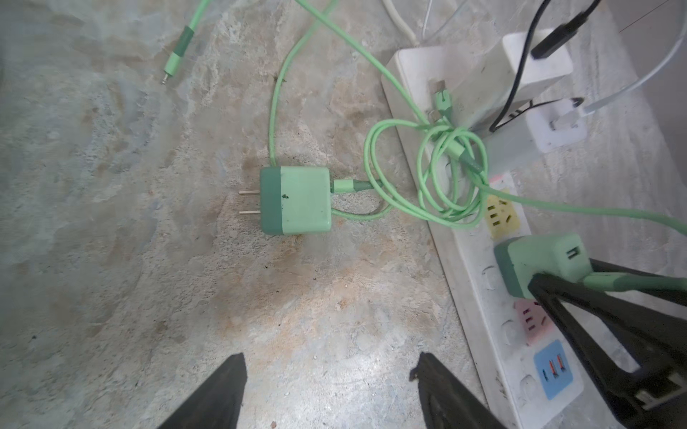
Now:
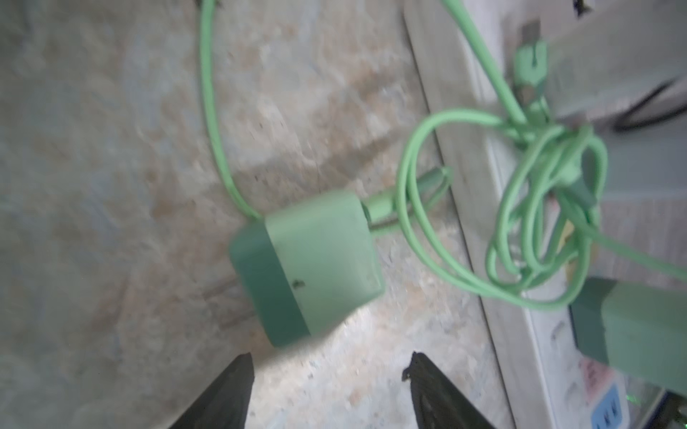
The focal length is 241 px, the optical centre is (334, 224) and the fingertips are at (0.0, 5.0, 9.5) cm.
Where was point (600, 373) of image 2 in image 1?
[539, 322]
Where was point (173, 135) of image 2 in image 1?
[257, 133]
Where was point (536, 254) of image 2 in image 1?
[447, 195]
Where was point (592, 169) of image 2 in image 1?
[478, 152]
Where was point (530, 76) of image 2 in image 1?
[442, 107]
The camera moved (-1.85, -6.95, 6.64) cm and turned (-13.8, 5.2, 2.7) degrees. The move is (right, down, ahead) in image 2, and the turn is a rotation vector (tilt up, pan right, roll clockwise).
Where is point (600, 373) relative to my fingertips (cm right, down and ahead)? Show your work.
Same point in image 1: (539, 322)
Lens distortion: small
With the camera's turn undone = (539, 322) rotated by (13.8, -5.2, -2.7) degrees = (496, 247)
Parallax in y = 247 − 373 = -126 px
Pixels from centre = 247 − 224 = 23 px
Depth = (focal length × move down − pixels from centre × move ahead) / parallax = (241 × (-6.95) − 23 × 6.64) / (-126) = (-1674.95 − 152.72) / (-126) = -1827.67 / (-126) = 14.5 cm
Right of the camera ≈ 16.2 cm
Down from the camera ≈ 8.4 cm
From the fingertips = (right, down, depth) − fingertips = (16.2, 8.4, 14.5) − (0.0, 5.0, 9.5) = (16.2, 3.4, 5.0) cm
Between the fingers? no
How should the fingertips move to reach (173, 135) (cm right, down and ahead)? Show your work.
Same point in image 1: (257, 133)
Lens distortion: small, but non-square pixels can throw off triangulation
Depth ≈ 8.4 cm
Right of the camera ≈ -5.6 cm
Down from the camera ≈ -2.9 cm
From the fingertips = (right, down, depth) − fingertips = (-5.6, -2.9, 8.4) − (0.0, 5.0, 9.5) = (-5.6, -7.9, -1.1) cm
Between the fingers? no
